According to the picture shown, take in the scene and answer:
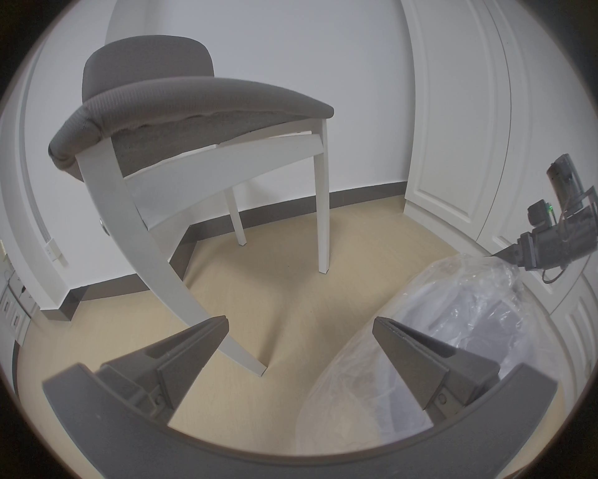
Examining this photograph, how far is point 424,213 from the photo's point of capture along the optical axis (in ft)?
2.055

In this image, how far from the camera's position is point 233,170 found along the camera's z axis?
133mm

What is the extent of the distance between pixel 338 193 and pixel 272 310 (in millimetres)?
666

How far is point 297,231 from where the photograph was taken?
0.715m

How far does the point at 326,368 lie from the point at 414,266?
0.426m

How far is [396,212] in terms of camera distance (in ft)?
2.547

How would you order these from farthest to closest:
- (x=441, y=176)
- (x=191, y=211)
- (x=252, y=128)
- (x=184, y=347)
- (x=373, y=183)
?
(x=373, y=183) → (x=191, y=211) → (x=441, y=176) → (x=252, y=128) → (x=184, y=347)

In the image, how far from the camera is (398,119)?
66.1 centimetres

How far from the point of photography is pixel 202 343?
6.4 centimetres

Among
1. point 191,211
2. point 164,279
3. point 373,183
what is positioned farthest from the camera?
point 373,183

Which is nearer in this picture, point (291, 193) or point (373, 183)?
point (291, 193)

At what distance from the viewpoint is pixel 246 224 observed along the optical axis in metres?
0.769

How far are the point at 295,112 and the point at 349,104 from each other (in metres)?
0.666

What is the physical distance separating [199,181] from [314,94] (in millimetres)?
714

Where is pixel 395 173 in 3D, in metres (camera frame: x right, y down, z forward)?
(0.593, -0.406, 0.854)

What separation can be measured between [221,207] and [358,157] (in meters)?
0.714

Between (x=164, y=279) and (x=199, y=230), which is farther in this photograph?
(x=199, y=230)

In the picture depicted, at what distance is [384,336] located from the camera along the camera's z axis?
7.5 cm

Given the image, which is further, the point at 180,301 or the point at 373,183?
the point at 373,183

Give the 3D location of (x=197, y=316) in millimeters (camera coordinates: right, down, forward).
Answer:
(-102, 77, 136)

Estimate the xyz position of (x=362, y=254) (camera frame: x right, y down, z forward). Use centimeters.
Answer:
(23.0, 5.1, 55.7)

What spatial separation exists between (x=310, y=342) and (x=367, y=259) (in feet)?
1.096

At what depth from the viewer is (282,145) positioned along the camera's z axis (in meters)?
0.187
